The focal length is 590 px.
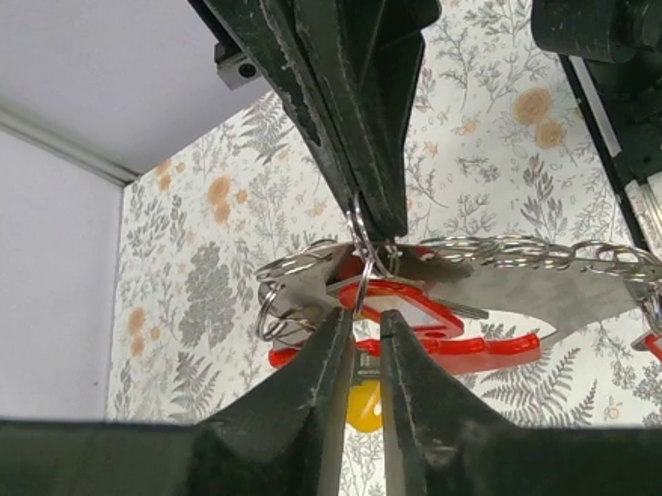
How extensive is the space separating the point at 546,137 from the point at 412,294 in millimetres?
434

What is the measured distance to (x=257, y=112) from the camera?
84.4 cm

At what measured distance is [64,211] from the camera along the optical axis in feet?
3.05

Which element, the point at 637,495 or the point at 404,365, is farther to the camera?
the point at 404,365

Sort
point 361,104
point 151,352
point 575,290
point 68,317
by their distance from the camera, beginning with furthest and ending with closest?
1. point 68,317
2. point 151,352
3. point 575,290
4. point 361,104

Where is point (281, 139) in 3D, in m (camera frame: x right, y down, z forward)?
(-0.066, -0.145, 0.791)

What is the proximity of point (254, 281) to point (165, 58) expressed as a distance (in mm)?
357

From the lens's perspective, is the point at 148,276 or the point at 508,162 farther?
the point at 148,276

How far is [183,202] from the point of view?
2.896ft

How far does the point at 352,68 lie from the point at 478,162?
1.508ft

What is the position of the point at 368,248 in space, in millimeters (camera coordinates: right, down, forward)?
(10, 0, 150)

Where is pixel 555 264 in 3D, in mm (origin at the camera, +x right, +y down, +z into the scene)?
(63, 5, 160)

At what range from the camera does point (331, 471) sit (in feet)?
0.34

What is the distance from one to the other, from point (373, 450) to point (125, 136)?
0.67 m

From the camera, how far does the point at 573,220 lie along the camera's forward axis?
498mm

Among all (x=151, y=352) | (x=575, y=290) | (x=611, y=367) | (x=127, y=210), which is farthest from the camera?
(x=127, y=210)

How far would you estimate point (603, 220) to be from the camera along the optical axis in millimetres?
481

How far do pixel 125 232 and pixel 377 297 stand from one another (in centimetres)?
86.3

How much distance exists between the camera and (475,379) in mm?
507

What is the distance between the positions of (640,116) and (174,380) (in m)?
0.61

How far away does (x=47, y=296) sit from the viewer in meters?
0.85

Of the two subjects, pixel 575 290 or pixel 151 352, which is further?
pixel 151 352

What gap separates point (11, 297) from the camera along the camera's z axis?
0.81 meters
